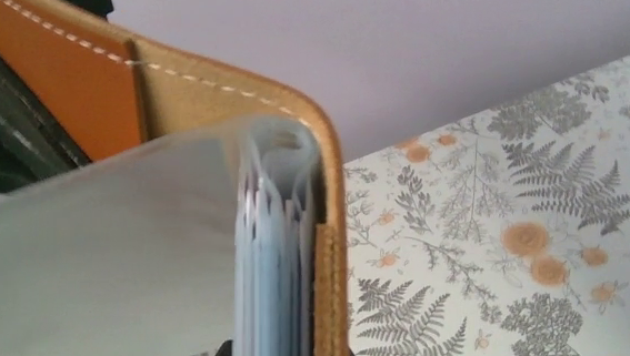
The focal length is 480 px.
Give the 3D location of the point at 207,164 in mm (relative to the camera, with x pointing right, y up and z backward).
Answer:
(-17, 2, -75)

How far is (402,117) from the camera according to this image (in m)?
0.648

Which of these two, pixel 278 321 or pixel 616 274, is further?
pixel 616 274

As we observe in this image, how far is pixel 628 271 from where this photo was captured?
0.411 m

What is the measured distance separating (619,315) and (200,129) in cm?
42.2

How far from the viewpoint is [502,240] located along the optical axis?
47.1 centimetres

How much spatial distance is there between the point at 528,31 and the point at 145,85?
2.047 ft

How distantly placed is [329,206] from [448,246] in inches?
17.42

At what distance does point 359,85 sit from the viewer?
609 millimetres

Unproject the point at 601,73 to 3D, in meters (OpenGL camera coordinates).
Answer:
(0.340, 0.124, -0.596)

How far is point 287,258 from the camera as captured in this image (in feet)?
0.212

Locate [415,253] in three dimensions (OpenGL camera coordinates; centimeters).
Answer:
(10.1, -7.7, -49.2)

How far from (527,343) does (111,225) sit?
394mm

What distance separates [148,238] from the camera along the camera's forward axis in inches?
3.40

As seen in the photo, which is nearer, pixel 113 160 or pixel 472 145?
pixel 113 160

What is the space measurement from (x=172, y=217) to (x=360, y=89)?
548 mm

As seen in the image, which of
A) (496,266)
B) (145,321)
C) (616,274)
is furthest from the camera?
(496,266)

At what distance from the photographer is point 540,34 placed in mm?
610

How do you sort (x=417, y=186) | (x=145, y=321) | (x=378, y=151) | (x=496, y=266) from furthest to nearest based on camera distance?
(x=378, y=151)
(x=417, y=186)
(x=496, y=266)
(x=145, y=321)

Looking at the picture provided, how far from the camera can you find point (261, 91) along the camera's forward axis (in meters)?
0.068

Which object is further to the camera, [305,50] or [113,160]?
[305,50]

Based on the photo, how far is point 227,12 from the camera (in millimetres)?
524

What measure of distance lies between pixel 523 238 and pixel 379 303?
15.0 cm
